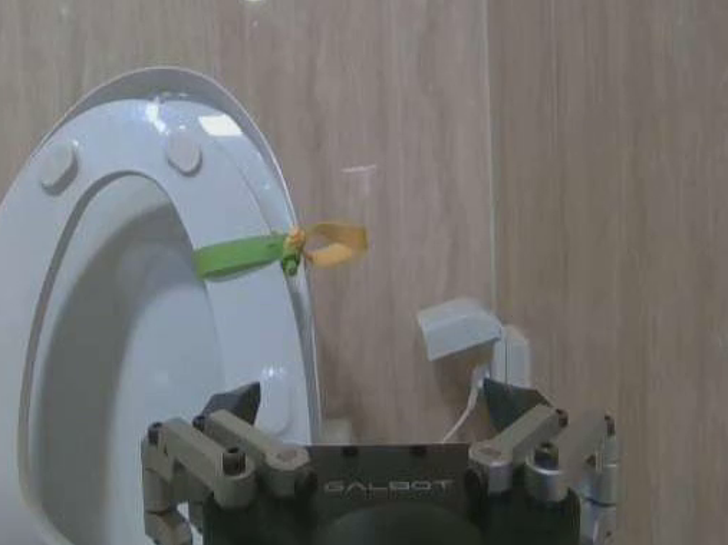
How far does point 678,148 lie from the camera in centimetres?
38.6

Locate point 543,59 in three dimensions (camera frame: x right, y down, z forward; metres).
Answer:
(0.237, -0.212, 0.623)

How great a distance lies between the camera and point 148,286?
1.843ft

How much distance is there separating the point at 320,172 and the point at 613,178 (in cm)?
52.7

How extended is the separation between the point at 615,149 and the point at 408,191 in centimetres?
44.4

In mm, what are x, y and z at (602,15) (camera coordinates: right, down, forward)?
(243, -198, 481)

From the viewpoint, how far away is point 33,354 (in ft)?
1.629

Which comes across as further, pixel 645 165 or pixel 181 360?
pixel 181 360

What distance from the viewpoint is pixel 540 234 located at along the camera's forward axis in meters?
0.657

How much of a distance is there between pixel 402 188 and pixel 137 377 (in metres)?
0.518

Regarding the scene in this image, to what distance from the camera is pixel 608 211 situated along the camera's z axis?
19.28 inches

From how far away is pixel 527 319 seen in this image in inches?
28.50

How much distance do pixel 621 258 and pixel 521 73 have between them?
1.025 ft

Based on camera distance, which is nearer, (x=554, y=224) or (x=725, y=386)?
(x=725, y=386)

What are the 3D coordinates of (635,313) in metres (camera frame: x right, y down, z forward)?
(0.257, 0.029, 0.454)

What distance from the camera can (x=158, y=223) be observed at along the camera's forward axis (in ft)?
1.822

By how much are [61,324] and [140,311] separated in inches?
3.21

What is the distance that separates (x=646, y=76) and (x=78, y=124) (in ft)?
1.856

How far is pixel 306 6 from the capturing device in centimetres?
83.9

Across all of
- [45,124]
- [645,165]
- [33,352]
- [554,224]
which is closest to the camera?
[645,165]

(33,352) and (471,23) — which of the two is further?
(471,23)

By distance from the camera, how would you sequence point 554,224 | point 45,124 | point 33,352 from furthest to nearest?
point 45,124 > point 554,224 > point 33,352

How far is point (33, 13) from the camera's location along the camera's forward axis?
82.5 centimetres
